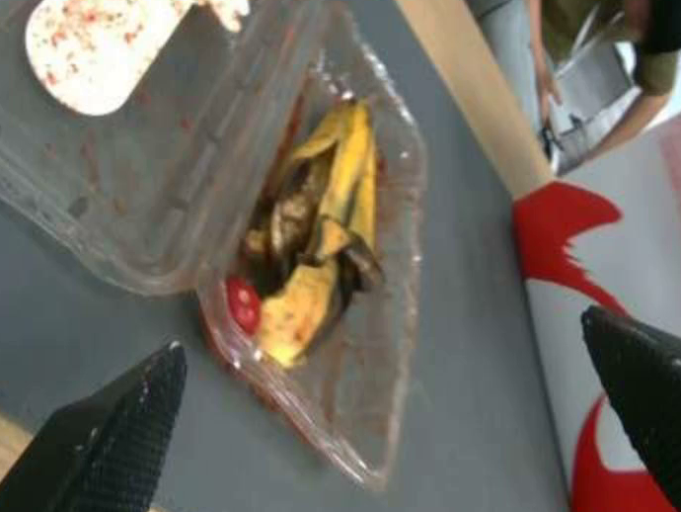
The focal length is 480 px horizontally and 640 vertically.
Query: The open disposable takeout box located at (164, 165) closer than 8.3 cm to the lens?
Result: No
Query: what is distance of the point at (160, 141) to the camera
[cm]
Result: 19 cm
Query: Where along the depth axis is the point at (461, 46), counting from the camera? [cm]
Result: 58 cm
